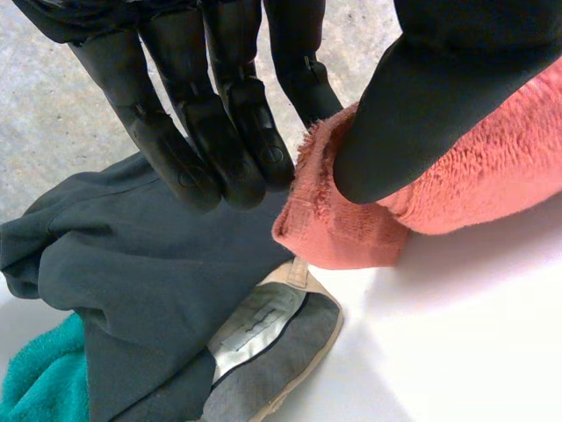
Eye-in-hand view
Q1. Which is farther from the spot the photo was taken from, the spot at (203, 346) or the spot at (69, 156)?
A1. the spot at (69, 156)

Q2. What's the depth to the spot at (488, 238)?
A2. 233 millimetres

Q3. camera distance: the spot at (369, 14) less than the spot at (302, 272)?
A3. nope

Q4. From where this photo was taken, how far away is the spot at (102, 251)?
A4. 244 millimetres

Q5. The spot at (542, 376) — depth?
A5. 162 millimetres

